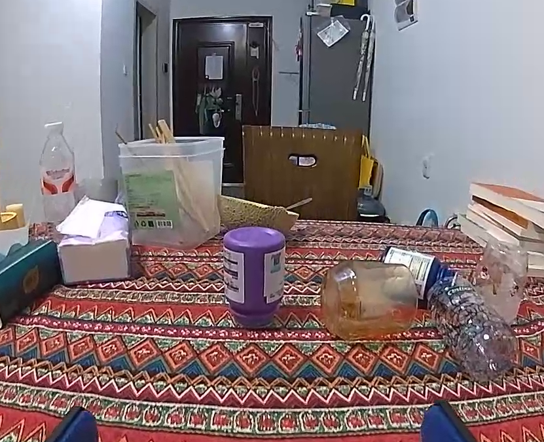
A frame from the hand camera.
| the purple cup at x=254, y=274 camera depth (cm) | 39.0 |
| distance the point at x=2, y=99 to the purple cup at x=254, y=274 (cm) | 305.7 |
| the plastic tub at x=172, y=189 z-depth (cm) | 61.4 |
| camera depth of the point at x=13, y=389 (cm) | 28.9 |
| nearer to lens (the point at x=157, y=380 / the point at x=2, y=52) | point at x=157, y=380 |
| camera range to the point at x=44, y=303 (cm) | 44.3 |
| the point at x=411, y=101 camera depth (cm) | 223.3 |
